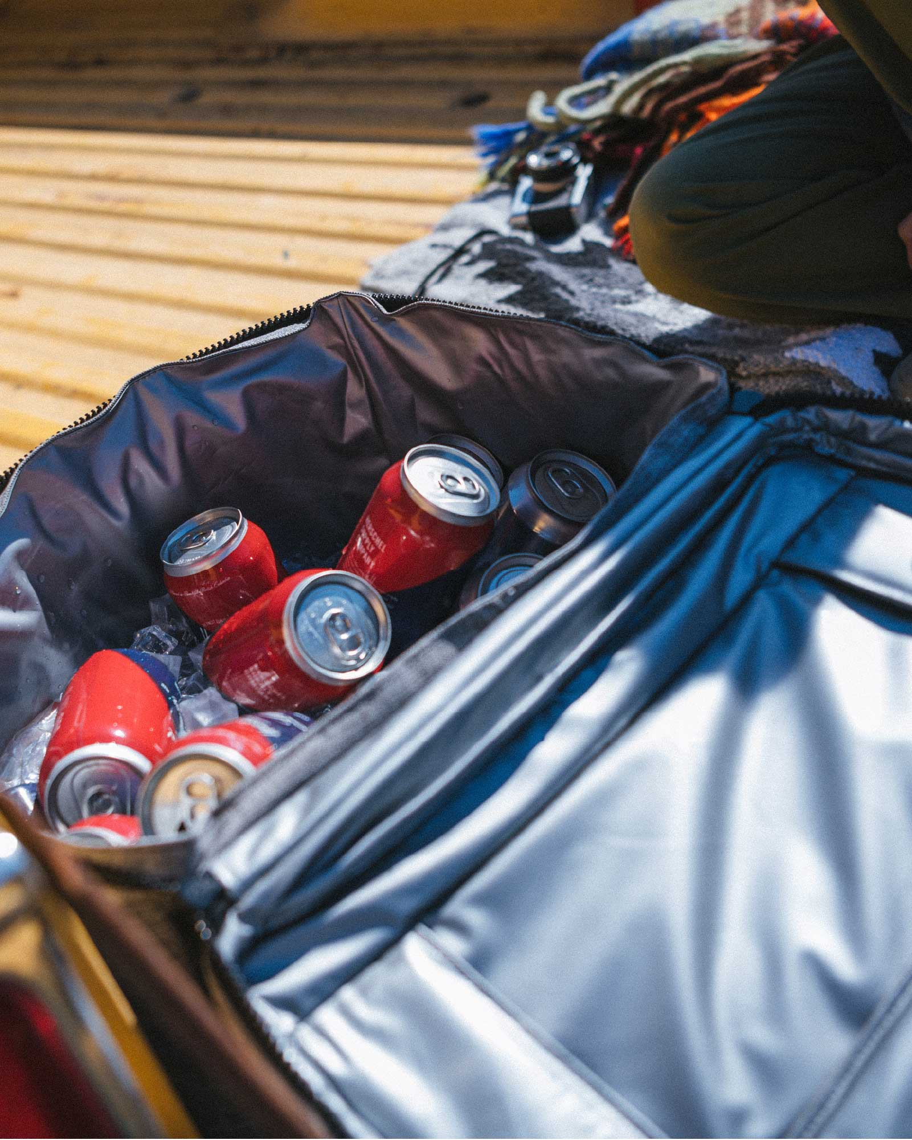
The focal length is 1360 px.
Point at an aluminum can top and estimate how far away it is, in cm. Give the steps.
Position in the image: (189, 789)
Opposite edges: (142, 823), (238, 752)
Size in pixels = sqrt((238 - 142)^2 + (823 - 752)^2) = 119 px
Real size ≈ 5.2 cm
Distance = focal length * real size / size in pixels = 1360 * 5.2 / 119 = 59.4 cm
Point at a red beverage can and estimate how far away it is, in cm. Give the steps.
Position in the image: (301, 643)
Opposite edges: (210, 679), (385, 607)
Size in pixels = sqrt((385 - 210)^2 + (679 - 607)^2) = 189 px
Real size ≈ 9.4 cm
Distance = focal length * real size / size in pixels = 1360 * 9.4 / 189 = 67.6 cm
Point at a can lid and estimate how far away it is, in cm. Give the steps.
Position in the image: (336, 627)
Opposite edges: (313, 575), (359, 679)
Size in pixels = sqrt((359 - 313)^2 + (679 - 575)^2) = 114 px
Real size ≈ 5.7 cm
Distance = focal length * real size / size in pixels = 1360 * 5.7 / 114 = 68.0 cm
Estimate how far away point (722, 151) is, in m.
0.881
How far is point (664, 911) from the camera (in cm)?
56.6
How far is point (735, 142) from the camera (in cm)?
88.2
